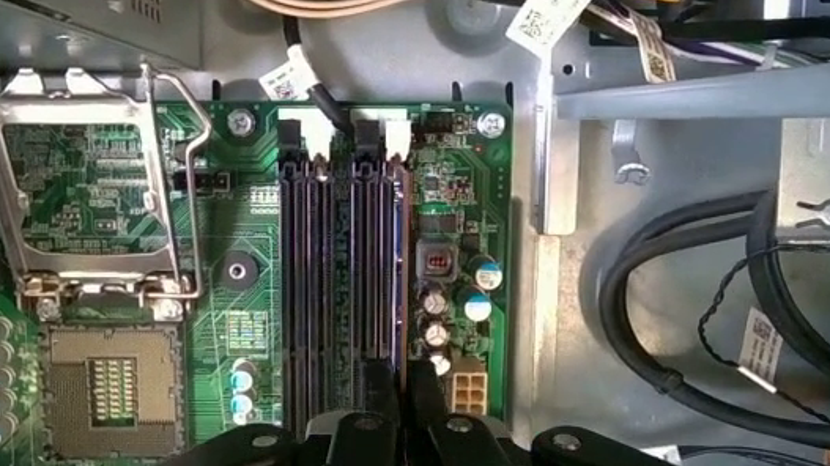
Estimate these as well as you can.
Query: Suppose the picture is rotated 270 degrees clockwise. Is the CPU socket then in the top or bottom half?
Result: bottom
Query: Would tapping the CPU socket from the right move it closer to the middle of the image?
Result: no
